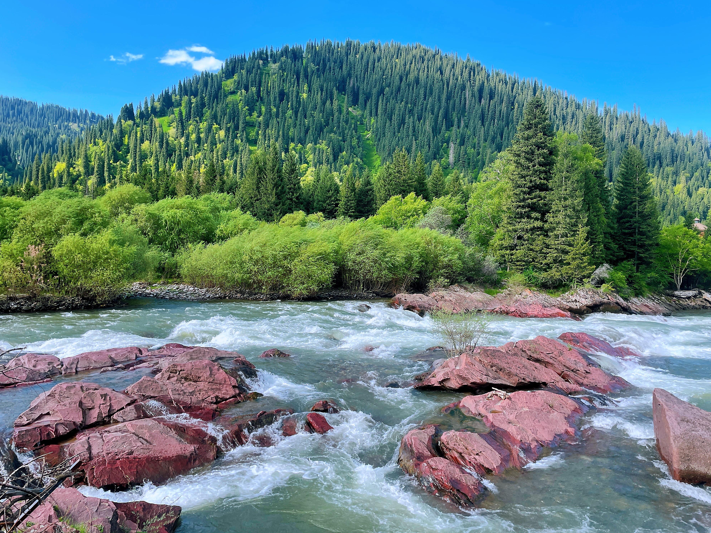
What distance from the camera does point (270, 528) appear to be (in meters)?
8.31

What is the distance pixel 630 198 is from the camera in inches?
2117

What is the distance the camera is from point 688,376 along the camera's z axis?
60.0ft

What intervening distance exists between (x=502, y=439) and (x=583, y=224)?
4000 cm

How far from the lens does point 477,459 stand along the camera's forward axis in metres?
10.2

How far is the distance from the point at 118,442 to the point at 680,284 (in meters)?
64.8

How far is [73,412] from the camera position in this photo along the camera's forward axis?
11.0 m

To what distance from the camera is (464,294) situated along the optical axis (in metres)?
39.1

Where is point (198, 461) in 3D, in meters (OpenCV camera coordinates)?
(-3.69, 4.57, 10.22)

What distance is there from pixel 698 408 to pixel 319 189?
68361 mm

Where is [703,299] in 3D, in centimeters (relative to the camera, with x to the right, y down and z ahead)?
(3860, 370, 4832)

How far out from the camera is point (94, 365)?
16.3m

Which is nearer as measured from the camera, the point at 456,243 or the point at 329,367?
the point at 329,367

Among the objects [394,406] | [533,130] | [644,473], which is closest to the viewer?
[644,473]

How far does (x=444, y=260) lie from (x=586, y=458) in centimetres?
3330

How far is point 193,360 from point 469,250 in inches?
1434

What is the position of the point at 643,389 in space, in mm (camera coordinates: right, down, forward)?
(10733, 4580, 16245)

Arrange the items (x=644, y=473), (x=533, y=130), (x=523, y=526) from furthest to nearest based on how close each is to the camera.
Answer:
(x=533, y=130), (x=644, y=473), (x=523, y=526)

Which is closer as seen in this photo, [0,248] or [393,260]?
[0,248]

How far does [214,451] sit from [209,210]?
4586 centimetres

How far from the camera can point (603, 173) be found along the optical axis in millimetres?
61188

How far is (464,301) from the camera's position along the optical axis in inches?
1451

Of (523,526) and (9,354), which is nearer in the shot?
(523,526)
